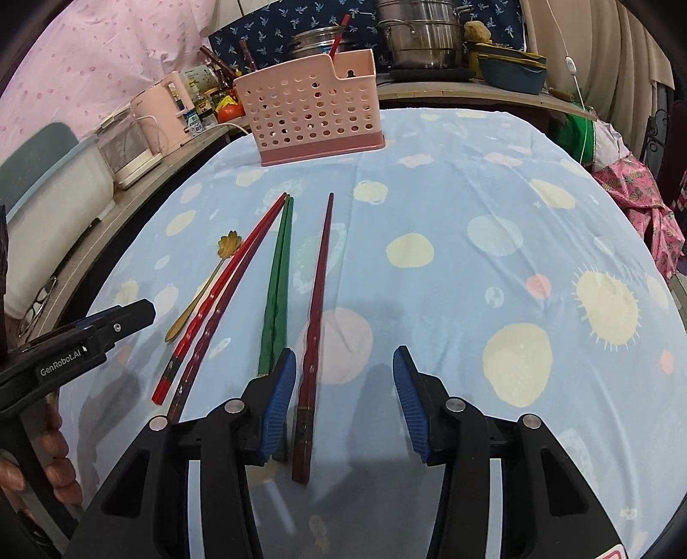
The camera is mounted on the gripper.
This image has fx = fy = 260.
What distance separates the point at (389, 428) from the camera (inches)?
4.4 inches
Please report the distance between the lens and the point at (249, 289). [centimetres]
19.1 centimetres
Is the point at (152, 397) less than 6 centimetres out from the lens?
No
